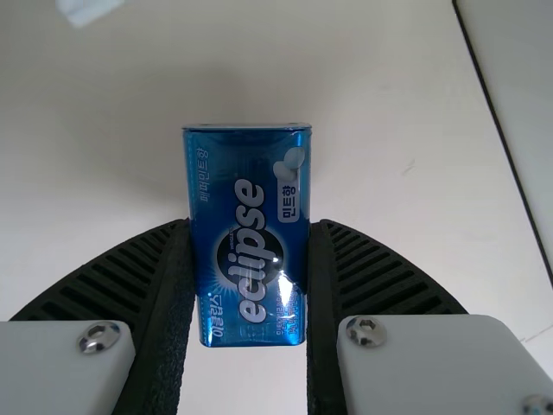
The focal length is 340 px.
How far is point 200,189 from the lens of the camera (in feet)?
0.33

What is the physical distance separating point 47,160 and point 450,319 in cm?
16.3

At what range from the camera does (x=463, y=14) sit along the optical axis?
161 millimetres

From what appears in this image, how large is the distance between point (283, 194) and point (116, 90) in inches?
3.78

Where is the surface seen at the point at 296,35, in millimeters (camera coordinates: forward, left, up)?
(154, -9, 78)

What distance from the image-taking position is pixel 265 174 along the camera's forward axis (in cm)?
10.0

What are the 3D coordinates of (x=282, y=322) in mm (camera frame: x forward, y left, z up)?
(113, -2, -39)

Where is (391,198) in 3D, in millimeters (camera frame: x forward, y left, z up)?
(182, -62, 5)

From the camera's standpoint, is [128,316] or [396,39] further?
[396,39]

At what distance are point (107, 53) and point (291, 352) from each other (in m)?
0.18

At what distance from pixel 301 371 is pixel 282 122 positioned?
0.14 metres

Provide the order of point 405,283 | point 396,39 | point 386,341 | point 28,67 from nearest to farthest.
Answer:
point 386,341 < point 405,283 < point 28,67 < point 396,39

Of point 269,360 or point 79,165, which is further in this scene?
point 269,360

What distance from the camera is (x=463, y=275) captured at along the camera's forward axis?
0.659 ft

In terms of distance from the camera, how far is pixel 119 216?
16.0 cm

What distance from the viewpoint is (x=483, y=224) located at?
195 mm

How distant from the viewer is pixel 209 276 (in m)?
0.11

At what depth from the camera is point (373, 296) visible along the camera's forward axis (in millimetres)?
79

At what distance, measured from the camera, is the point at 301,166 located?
0.329 feet

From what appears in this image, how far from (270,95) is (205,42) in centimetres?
3.7

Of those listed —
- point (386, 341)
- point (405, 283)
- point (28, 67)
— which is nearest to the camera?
point (386, 341)

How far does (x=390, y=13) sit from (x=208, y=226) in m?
0.13

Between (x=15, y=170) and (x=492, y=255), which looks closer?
(x=15, y=170)
